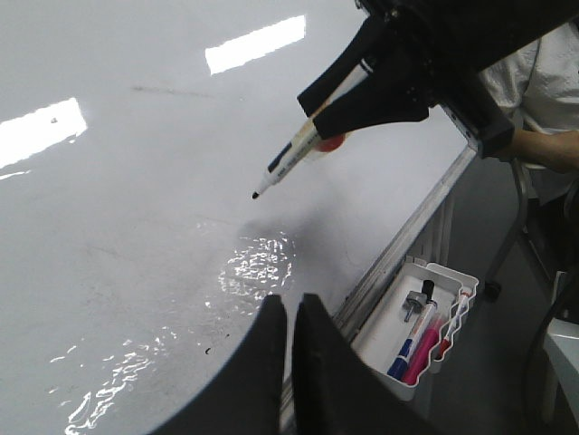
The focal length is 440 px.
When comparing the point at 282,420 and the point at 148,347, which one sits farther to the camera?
the point at 282,420

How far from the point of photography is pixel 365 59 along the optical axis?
0.908 ft

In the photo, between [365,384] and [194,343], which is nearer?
[365,384]

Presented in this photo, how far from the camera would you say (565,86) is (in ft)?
3.389

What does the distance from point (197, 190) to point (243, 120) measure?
9.2 centimetres

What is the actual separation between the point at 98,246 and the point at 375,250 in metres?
0.264

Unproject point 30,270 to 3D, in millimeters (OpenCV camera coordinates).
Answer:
(-149, 41, 258)

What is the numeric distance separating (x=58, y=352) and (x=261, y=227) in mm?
170

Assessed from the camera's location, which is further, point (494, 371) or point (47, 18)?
point (494, 371)

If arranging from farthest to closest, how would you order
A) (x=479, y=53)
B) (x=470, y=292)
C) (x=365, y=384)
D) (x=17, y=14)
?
(x=470, y=292)
(x=17, y=14)
(x=479, y=53)
(x=365, y=384)

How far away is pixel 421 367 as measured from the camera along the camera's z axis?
52.1cm

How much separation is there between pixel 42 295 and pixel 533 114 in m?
1.186

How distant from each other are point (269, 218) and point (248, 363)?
30.0cm

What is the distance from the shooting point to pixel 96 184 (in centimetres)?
30.1

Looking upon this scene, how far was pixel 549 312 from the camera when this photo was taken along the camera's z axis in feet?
1.667

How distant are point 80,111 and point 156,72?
0.079 metres

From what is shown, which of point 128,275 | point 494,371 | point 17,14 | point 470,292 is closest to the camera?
point 128,275

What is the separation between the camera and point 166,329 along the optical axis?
11.36 inches

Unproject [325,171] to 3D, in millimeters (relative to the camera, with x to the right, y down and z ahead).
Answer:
(35, -28, 445)

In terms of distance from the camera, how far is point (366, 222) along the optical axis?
17.99 inches

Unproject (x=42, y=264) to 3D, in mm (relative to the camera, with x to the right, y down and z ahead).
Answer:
(-145, 38, 263)

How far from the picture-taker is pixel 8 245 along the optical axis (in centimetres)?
25.7

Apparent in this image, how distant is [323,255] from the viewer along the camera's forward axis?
0.400 m
